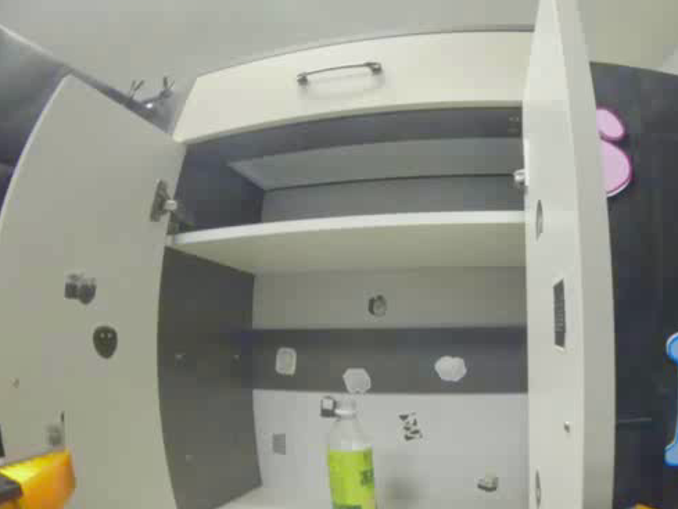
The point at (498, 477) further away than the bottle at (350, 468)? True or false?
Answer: True
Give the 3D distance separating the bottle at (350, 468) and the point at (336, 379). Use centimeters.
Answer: 22.4 centimeters
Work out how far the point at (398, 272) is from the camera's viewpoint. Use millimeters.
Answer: 751 millimeters
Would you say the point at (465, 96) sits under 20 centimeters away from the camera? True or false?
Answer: False
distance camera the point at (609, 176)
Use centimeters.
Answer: 75.8 centimeters
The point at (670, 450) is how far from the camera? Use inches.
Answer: 23.4 inches
